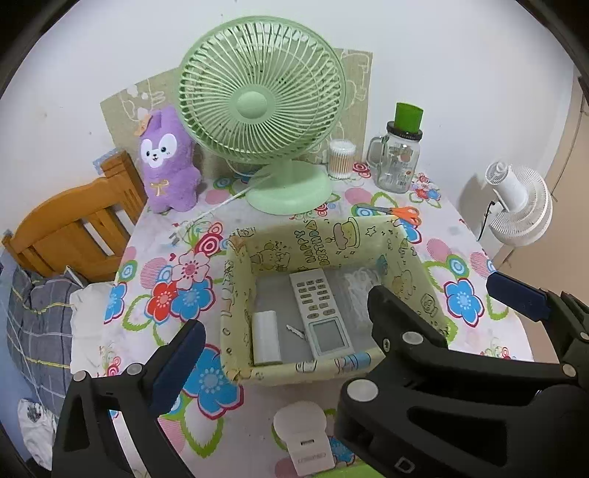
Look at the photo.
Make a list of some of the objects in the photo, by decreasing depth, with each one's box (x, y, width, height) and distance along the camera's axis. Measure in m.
- cotton swab container: [328, 139, 28, 40]; 0.418 m
- orange scissors: [362, 205, 60, 22]; 0.393 m
- glass mason jar mug: [367, 122, 55, 72]; 0.376 m
- purple plush toy: [140, 106, 61, 107]; 0.370 m
- white remote control: [290, 268, 64, 92]; 0.234 m
- green electric fan: [176, 17, 169, 197]; 0.193 m

